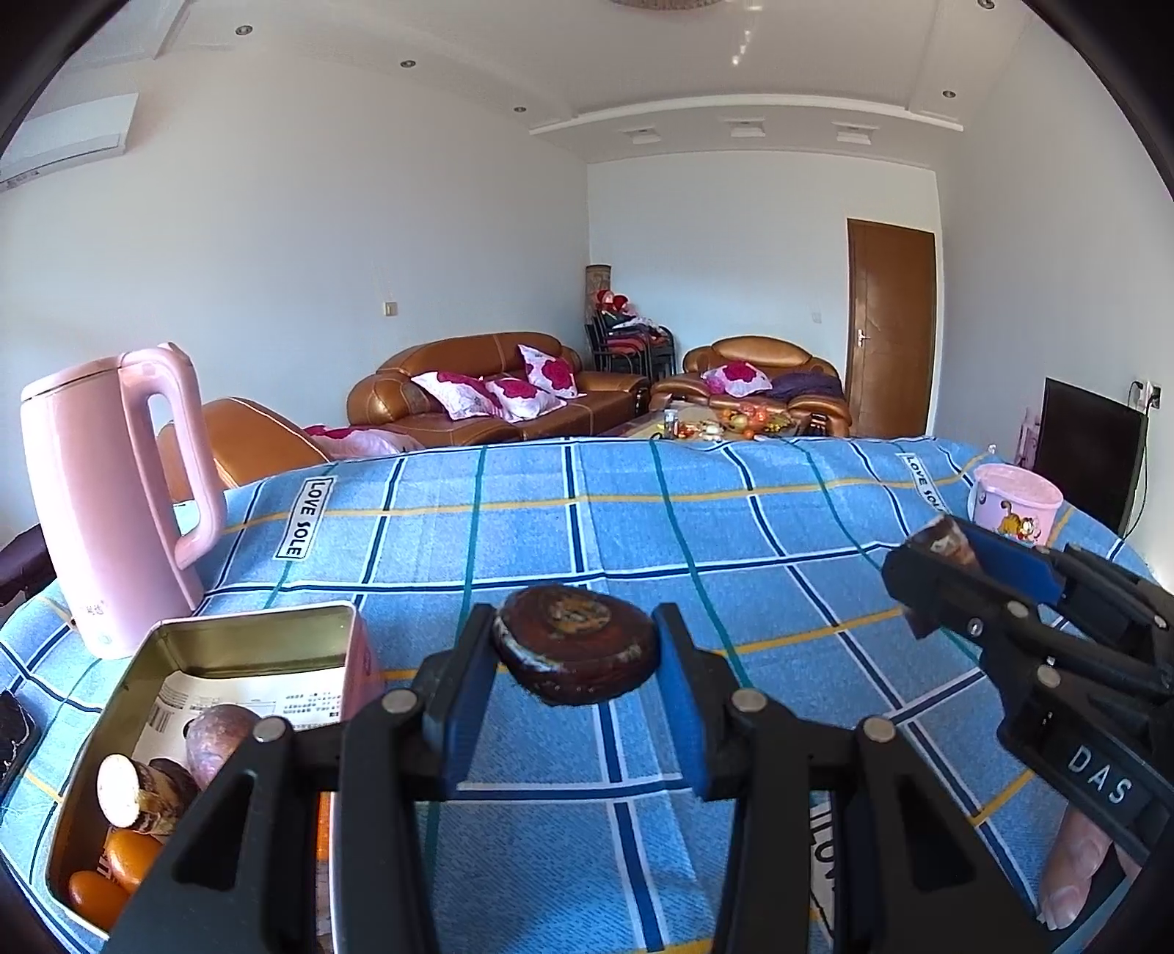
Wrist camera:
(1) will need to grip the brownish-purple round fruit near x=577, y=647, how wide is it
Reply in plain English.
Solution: Best guess: 3.8 cm.
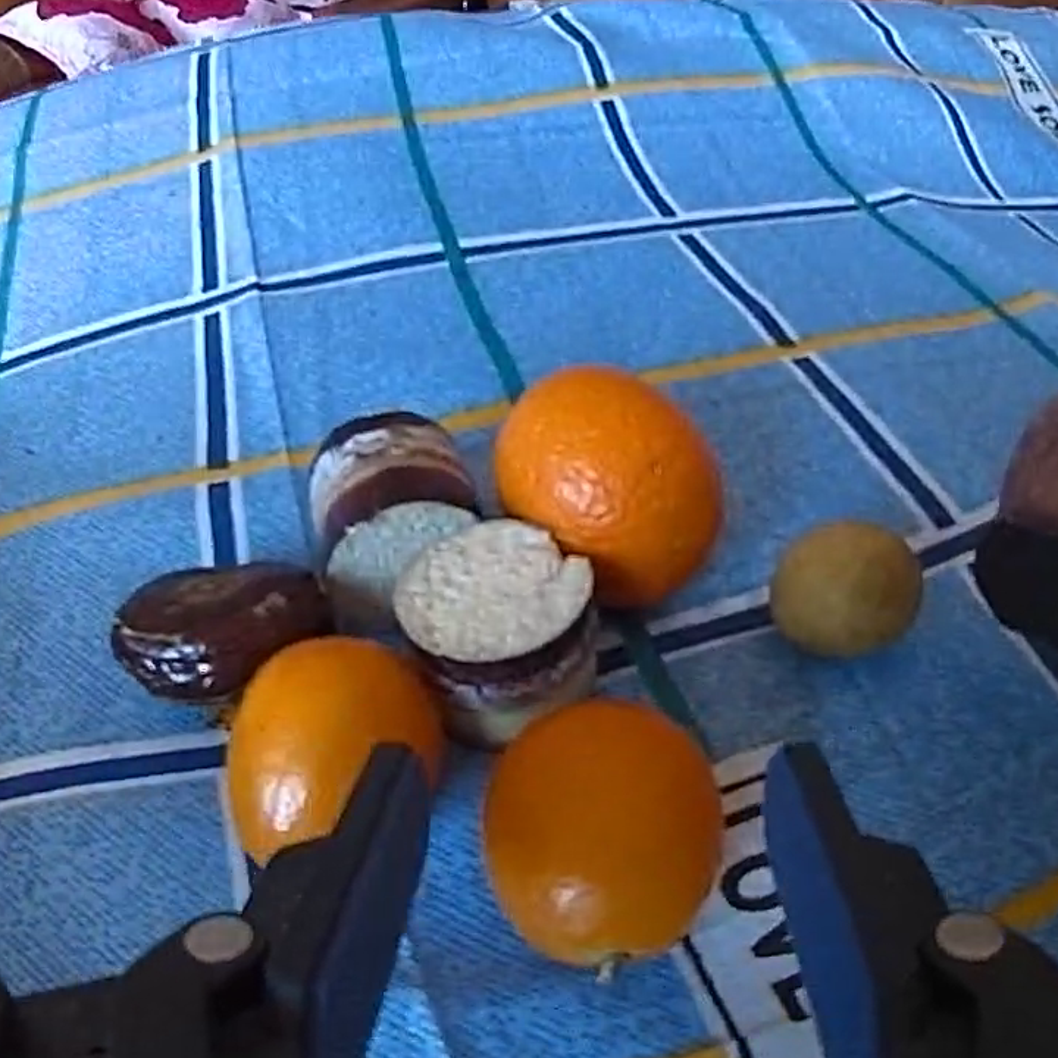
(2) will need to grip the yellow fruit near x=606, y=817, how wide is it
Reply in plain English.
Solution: Best guess: 3.3 cm.
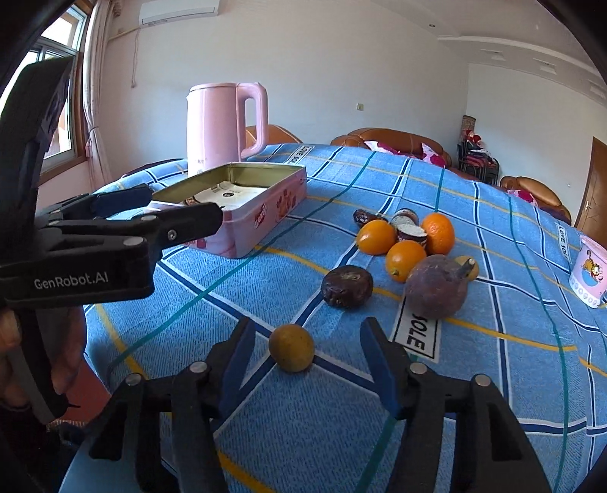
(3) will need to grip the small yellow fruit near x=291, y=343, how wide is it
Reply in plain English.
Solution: Best guess: 2.4 cm.
